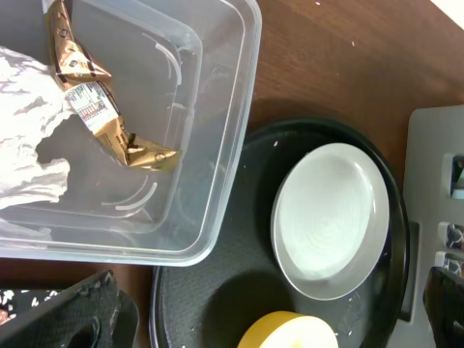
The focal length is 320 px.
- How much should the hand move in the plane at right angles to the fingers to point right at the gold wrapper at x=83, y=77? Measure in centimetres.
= left by 13.2 / up by 3.8
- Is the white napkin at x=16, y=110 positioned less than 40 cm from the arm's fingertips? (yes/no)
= Yes
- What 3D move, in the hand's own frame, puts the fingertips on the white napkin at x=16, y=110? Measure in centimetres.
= left by 16.7 / up by 2.1 / forward by 12.9
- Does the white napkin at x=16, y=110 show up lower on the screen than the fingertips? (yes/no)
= No
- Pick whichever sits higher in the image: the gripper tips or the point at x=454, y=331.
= The gripper tips
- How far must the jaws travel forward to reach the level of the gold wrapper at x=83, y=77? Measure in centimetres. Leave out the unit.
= 15.2
